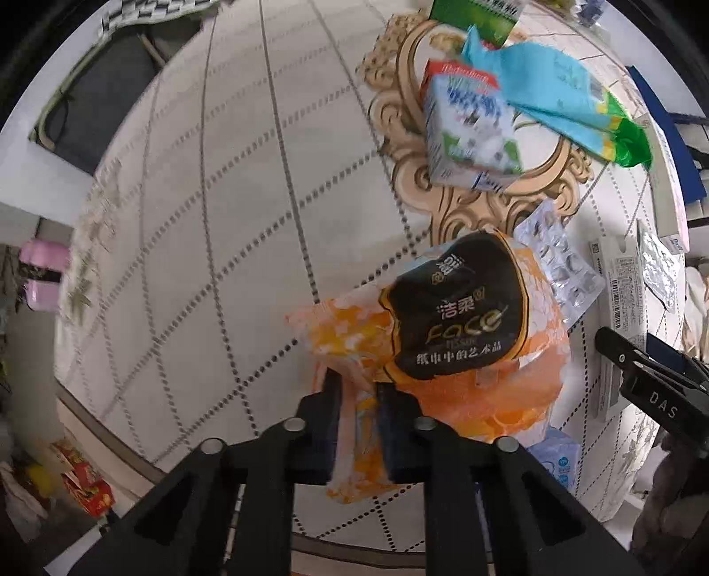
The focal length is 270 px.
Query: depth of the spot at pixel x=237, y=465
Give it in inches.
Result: 2.5 inches
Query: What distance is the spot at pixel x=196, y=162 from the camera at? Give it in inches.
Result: 7.6 inches
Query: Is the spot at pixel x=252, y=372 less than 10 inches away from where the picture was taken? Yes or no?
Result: yes
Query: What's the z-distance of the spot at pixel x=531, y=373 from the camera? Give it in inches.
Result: 3.9 inches
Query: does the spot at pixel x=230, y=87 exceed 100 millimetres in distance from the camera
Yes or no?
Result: yes
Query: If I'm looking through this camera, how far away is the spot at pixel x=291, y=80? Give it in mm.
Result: 199 millimetres
